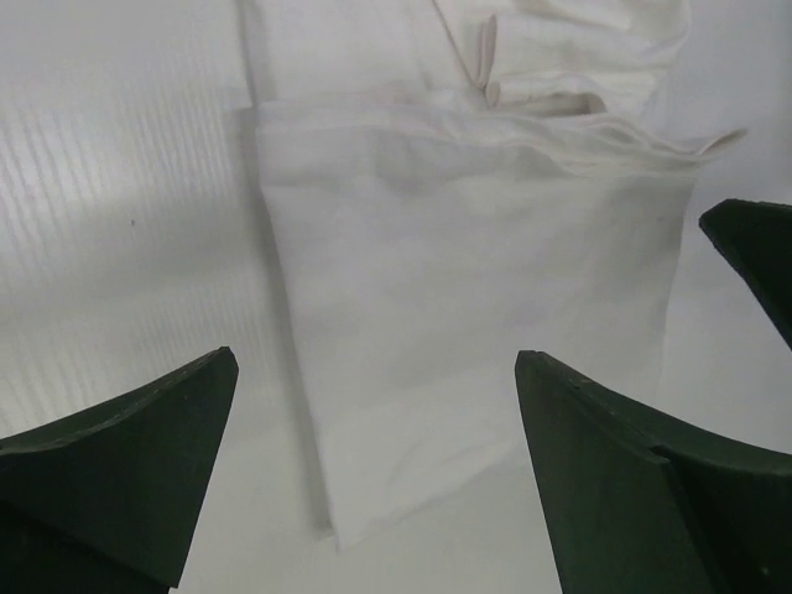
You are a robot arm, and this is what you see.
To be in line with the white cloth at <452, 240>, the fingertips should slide 34mm right.
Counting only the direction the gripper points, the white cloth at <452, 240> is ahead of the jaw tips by 105mm.
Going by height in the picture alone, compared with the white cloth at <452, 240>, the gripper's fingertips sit lower.
